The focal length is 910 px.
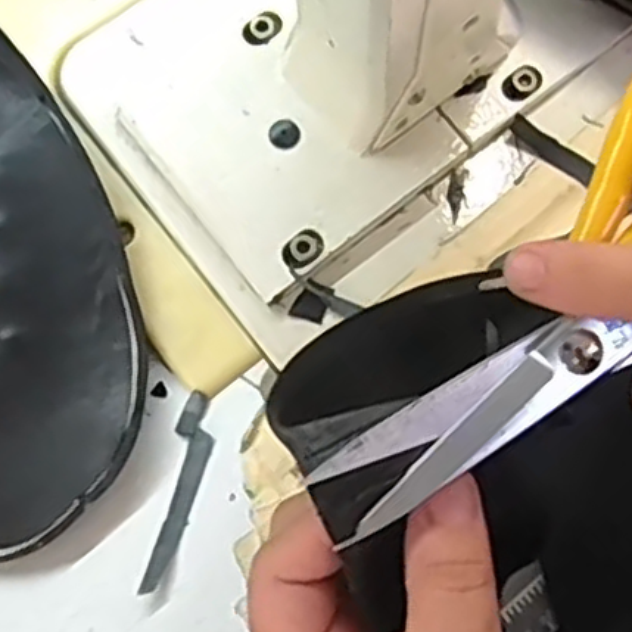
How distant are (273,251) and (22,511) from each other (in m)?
0.129

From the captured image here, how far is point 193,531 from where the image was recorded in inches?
13.27

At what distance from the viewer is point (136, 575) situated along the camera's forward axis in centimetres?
33.2

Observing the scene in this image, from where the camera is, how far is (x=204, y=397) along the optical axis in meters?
0.352

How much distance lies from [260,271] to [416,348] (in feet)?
0.233

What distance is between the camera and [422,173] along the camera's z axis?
353mm

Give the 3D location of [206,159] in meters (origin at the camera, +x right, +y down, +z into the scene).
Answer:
(-0.041, -0.061, 0.358)

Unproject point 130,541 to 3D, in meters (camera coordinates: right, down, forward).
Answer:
(-0.064, 0.080, 0.337)

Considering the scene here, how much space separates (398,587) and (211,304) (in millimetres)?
157

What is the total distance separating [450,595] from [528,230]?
17.4 centimetres

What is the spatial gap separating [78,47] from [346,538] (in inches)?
9.81

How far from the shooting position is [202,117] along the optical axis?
361 mm

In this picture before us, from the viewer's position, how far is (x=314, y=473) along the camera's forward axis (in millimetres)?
227

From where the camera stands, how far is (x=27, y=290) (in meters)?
0.352

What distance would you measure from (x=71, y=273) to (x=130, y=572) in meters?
0.111

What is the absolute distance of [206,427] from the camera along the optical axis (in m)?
0.348

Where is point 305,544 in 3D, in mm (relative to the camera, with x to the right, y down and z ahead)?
(-2, 58, 237)

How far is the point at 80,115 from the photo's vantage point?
1.227 ft
